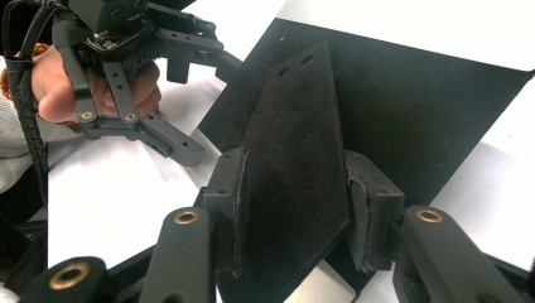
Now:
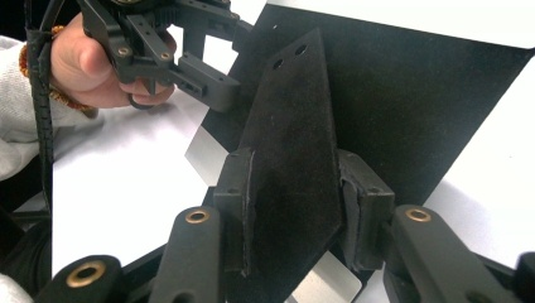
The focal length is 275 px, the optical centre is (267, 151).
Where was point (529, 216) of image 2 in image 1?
[526, 201]
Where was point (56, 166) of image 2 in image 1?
[50, 176]
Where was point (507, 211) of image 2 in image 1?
[503, 197]
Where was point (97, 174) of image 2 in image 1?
[88, 183]
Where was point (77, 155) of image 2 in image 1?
[69, 165]
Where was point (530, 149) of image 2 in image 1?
[526, 129]
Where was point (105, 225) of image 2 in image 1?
[95, 234]
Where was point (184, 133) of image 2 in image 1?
hidden
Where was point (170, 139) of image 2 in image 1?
hidden
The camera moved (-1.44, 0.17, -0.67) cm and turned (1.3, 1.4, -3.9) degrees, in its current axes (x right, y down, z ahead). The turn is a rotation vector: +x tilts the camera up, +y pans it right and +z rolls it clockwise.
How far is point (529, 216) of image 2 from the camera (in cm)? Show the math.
Match in image 1: (526, 201)
Lens distortion: small
With the camera's turn undone = (526, 201) rotated by (-1.3, -1.4, 3.9) degrees = (511, 223)
Shift in x = 511 - 529 = -18 px
Pixels from centre = 511 - 267 = 244 px
Depth = (focal length * move right - pixels from centre * move ahead) / shift = (275 * (-1.44) - 244 * (-0.67)) / (-18) = (-396 - (-163.48)) / (-18) = -232.52 / (-18) = 12.9 cm
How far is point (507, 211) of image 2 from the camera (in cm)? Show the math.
Match in image 1: (503, 197)
Lens distortion: small
With the camera's turn undone = (503, 197) rotated by (-1.3, -1.4, 3.9) degrees = (489, 218)
Shift in x = 489 - 507 = -18 px
Pixels from centre = 489 - 267 = 222 px
Depth = (focal length * move right - pixels from centre * move ahead) / shift = (275 * (-1.44) - 222 * (-0.67)) / (-18) = (-396 - (-148.74)) / (-18) = -247.26 / (-18) = 13.7 cm
